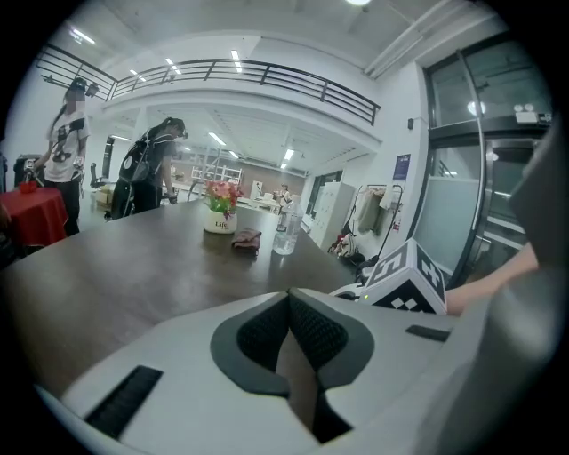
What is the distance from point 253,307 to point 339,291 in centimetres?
17.7

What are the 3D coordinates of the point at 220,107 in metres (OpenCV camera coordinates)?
(-1.293, -2.339, 1.990)

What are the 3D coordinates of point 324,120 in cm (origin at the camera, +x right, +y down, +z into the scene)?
(74.2, -198.2, 208.7)

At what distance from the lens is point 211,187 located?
437 mm

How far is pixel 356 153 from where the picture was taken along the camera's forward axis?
2954 mm

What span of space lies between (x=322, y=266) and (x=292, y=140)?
13.259 feet

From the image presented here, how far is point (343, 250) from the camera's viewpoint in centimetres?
230.4

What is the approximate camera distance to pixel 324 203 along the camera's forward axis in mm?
3612

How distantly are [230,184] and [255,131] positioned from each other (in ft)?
12.54

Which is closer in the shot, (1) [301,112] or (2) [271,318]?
(2) [271,318]

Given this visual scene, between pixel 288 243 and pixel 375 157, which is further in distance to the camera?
pixel 375 157

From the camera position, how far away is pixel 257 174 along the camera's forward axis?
5.37 m

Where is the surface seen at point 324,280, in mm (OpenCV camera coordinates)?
(109, 154, 354)

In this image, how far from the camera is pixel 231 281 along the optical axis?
260 millimetres

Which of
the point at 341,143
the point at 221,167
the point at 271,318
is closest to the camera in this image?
the point at 271,318

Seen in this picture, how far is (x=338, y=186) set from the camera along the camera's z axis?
3066 millimetres

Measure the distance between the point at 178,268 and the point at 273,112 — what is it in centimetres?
276.4

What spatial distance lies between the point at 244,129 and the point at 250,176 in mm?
2289

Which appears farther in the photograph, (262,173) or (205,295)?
(262,173)

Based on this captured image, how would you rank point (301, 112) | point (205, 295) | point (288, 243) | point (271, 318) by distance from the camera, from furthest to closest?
point (301, 112), point (288, 243), point (205, 295), point (271, 318)

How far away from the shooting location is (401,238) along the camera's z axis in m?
1.63

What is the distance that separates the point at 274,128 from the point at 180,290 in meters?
3.81

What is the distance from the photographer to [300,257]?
0.46 metres
